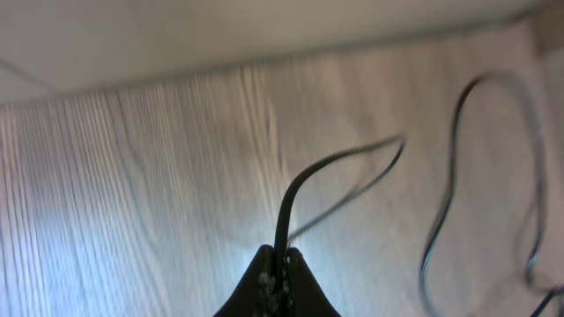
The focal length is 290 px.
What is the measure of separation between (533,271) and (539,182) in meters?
0.121

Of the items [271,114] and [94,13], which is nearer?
[94,13]

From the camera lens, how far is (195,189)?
0.333 meters

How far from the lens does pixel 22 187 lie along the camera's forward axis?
31.0 cm

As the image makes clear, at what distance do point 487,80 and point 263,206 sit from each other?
1.152ft

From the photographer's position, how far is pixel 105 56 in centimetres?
26.5

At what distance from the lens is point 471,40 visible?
392mm

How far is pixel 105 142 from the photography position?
1.062ft

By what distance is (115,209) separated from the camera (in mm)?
321

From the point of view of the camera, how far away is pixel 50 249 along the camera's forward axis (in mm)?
310

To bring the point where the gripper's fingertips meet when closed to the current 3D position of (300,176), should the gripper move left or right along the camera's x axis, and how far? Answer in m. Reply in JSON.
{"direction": "right", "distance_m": 0.023}

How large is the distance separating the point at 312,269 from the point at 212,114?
0.725ft

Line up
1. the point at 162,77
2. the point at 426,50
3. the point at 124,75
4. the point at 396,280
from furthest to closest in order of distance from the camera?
1. the point at 426,50
2. the point at 396,280
3. the point at 162,77
4. the point at 124,75

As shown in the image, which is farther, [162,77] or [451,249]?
[451,249]

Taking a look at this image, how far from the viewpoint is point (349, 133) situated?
361 mm

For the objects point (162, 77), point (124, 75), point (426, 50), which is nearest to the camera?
point (124, 75)

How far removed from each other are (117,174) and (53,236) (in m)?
0.094

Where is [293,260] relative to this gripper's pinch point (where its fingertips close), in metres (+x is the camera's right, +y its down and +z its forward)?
(0.004, -0.005, -0.015)

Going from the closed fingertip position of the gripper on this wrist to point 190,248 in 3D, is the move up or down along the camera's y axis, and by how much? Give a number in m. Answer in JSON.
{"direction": "down", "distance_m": 0.069}

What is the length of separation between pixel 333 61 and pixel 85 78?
0.282 metres

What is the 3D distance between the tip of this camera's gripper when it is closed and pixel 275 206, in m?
0.250

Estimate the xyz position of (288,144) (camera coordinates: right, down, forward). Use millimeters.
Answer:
(7, -18, 350)

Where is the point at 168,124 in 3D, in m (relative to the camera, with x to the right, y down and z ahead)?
(-0.133, -0.041, 0.334)

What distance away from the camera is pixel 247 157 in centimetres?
34.3

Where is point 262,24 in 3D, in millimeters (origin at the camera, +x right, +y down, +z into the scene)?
(-20, -129, 272)

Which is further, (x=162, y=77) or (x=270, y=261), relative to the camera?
(x=162, y=77)

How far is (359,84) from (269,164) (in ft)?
0.505
